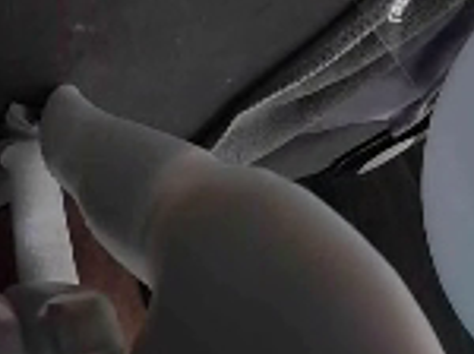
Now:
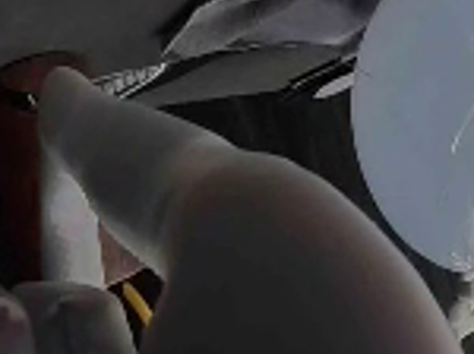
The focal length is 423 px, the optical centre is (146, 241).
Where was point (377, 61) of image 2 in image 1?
[458, 152]
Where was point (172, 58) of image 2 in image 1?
hidden
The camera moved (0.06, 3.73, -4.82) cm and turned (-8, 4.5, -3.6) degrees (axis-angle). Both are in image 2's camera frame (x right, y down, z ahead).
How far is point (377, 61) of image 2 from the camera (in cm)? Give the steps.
Match in image 1: (458, 152)
Lens distortion: too large to triangulate
Depth by eye ≈ 22.5 cm
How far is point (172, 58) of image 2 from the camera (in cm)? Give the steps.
Match in image 1: hidden, so can't triangulate
Depth by eye ≈ 28.7 cm
